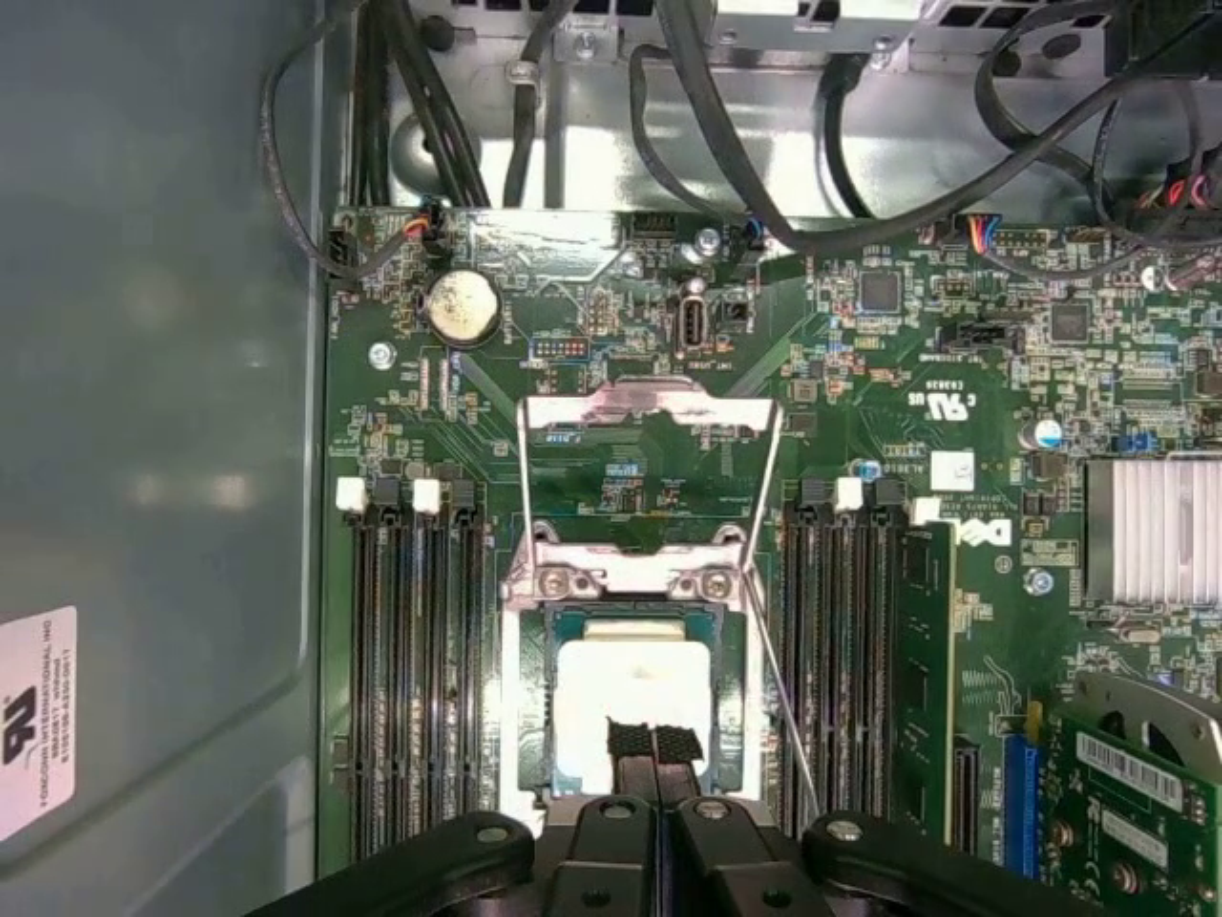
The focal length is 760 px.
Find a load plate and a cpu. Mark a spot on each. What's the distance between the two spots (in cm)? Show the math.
Load plate: at (650, 449), depth ≈ 22.6 cm
Cpu: at (646, 684), depth ≈ 21.6 cm
Offset across the image ≈ 6.7 cm
Depth offset = 22.6 − 21.6 = 1.0 cm
Total distance = √(offset across the image² + depth offset²) = √(6.7² + 1.0²) = 6.8 cm
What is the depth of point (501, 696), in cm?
22.2
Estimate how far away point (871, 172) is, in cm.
24.3
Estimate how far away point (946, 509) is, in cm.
22.8
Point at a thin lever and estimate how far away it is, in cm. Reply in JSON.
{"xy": [789, 711], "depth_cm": 22.3}
